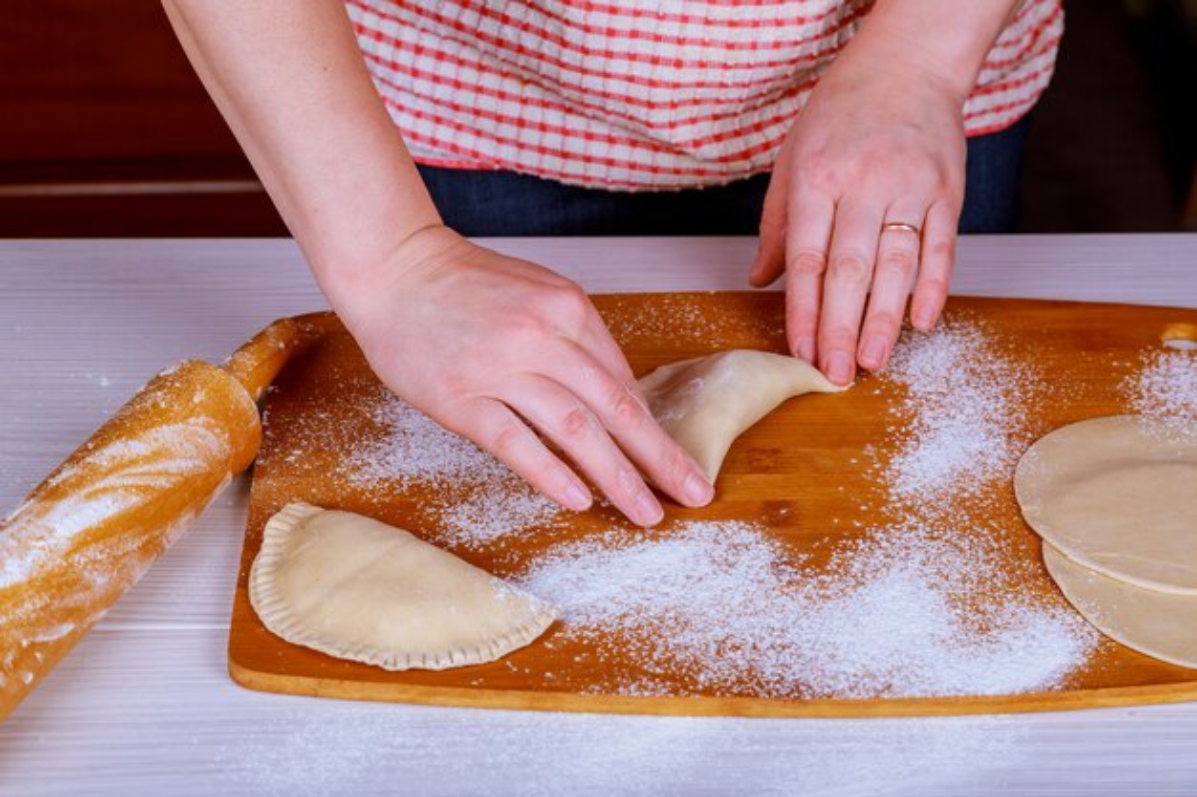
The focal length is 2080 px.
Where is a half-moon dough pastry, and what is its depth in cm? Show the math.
Location: (383, 595)
Edge pixels: (257, 560), (540, 633)
Size in the image = √((540 − 257)² + (633 − 560)²) = 292 px
Physical size ≈ 13.0 cm
Distance = focal length × physical size / size in the image = 2080 × 13.0 / 292 = 92.6 cm
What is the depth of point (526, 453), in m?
0.963
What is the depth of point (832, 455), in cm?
103.9
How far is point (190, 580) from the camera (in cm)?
97.2
